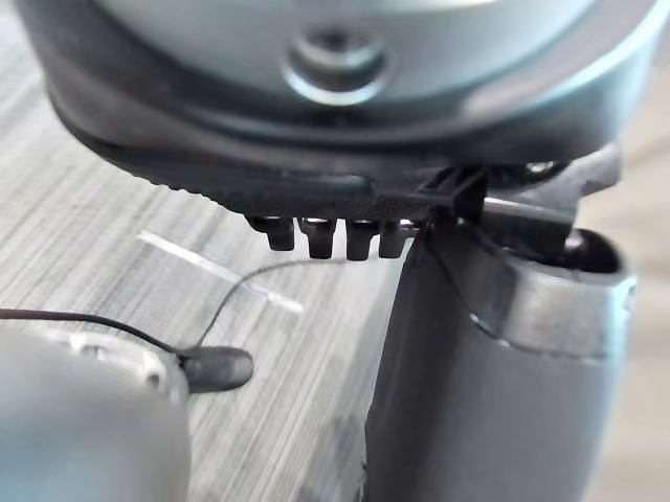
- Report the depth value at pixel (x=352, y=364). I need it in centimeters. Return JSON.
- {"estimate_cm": 57.3}
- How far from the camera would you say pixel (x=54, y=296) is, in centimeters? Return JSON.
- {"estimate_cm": 47.7}
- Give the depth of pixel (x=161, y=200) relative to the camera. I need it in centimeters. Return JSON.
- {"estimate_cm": 54.9}
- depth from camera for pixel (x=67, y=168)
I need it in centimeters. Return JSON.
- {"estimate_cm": 52.0}
